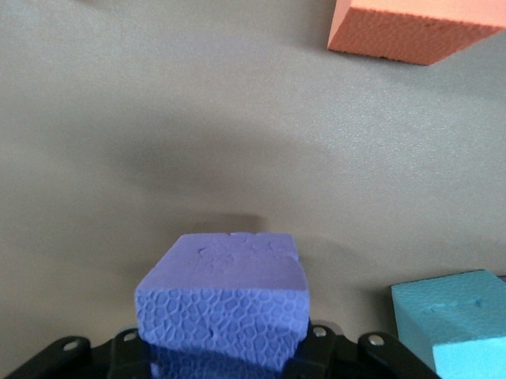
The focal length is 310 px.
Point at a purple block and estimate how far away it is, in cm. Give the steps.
Position in the image: (224, 294)
Edges: (135, 301), (308, 301)
Apparent size = 308 − 135 = 173 px
Real size ≈ 5.9 cm
Distance = focal length × real size / apparent size = 310 × 5.9 / 173 = 10.6 cm
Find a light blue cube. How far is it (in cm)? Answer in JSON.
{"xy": [451, 317], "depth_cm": 15.2}
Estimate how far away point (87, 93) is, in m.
0.188
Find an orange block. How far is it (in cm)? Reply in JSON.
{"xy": [419, 31], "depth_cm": 13.0}
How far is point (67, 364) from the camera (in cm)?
9.7
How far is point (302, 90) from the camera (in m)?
0.177
